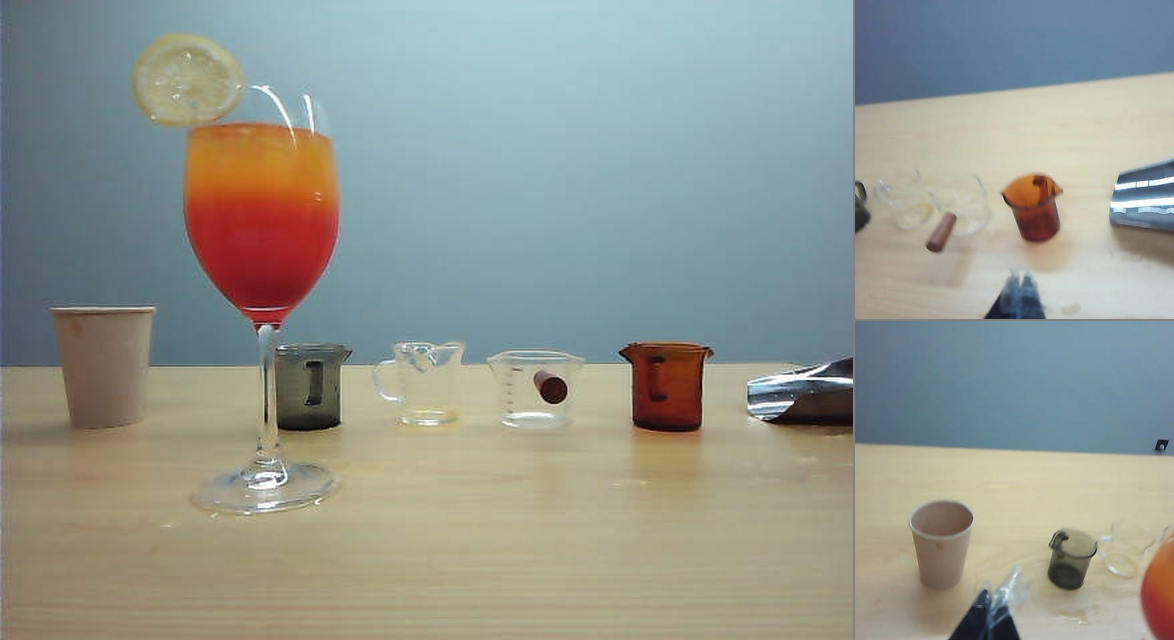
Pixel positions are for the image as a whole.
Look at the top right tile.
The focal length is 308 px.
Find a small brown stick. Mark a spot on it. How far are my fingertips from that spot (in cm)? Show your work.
Where the fingertips would meet: pixel (1021, 282), depth ≈ 9.6 cm
Small brown stick: pixel (941, 231), depth ≈ 33.5 cm
Forward = object depth − fingertip depth = 33.5 − 9.6 = 23.9 cm
Right of the fingertips ≈ -10.9 cm
Down from the fingertips ≈ 3.8 cm
Distance = √(forward² + right² + down²) = √(23.9² + (-10.9)² + 3.8²) = 26.5 cm
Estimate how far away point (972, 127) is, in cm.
62.9
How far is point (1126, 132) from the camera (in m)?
0.51
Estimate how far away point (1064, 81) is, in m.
0.72
